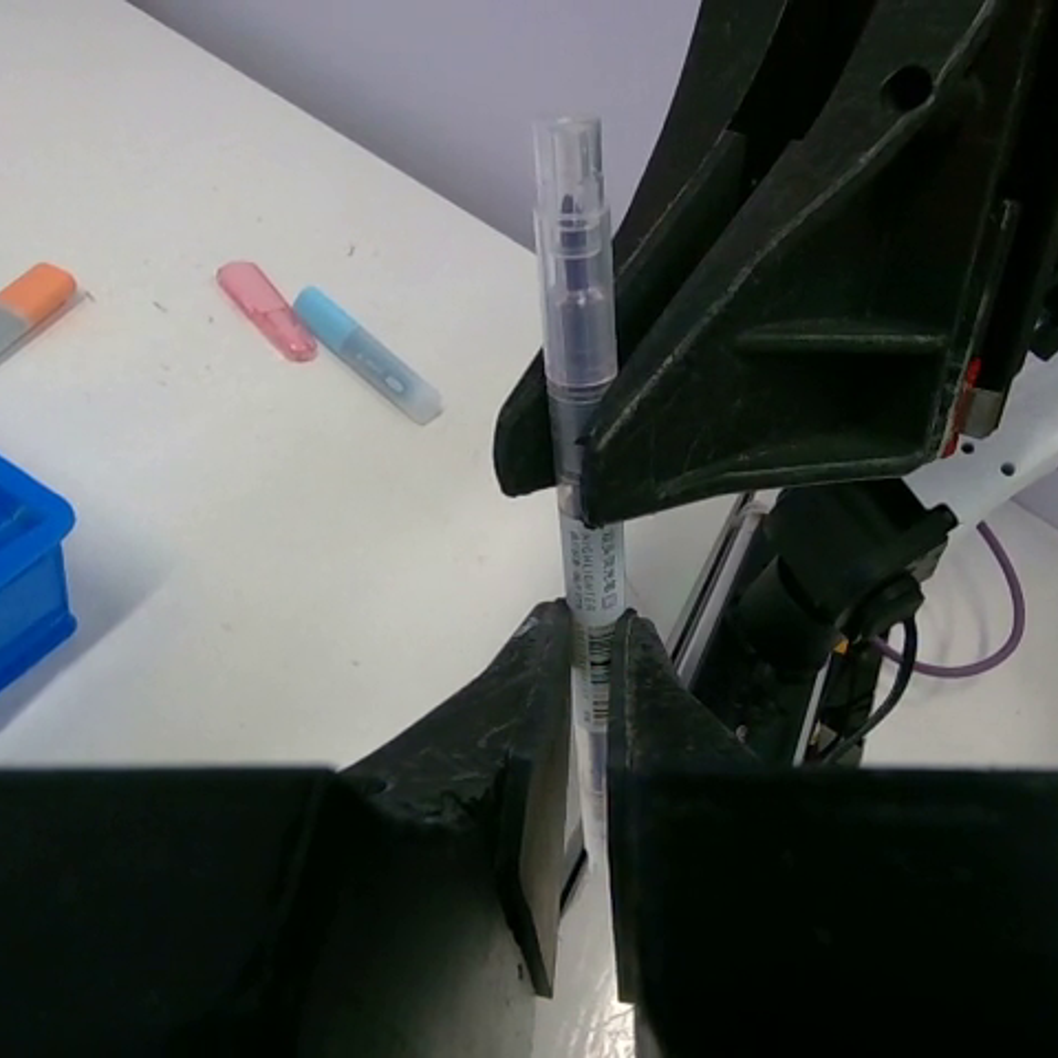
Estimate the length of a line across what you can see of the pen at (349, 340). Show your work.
True size ≈ 11.7 cm
Endpoints: (299, 297), (435, 415)
Size in the image = √((435 − 299)² + (415 − 297)²) = 180 px
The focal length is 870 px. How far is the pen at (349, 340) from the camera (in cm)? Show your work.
Distance from the camera = focal length × true size ÷ size in the image = 870 × 11.7 ÷ 180 = 56.5 cm
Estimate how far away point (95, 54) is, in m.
0.648
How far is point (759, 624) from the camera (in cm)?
49.6
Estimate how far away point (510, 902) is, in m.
0.090
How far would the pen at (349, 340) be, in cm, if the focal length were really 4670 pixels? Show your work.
Distance from the camera = focal length × true size ÷ size in the image = 4670 × 11.7 ÷ 180 = 303.6 cm
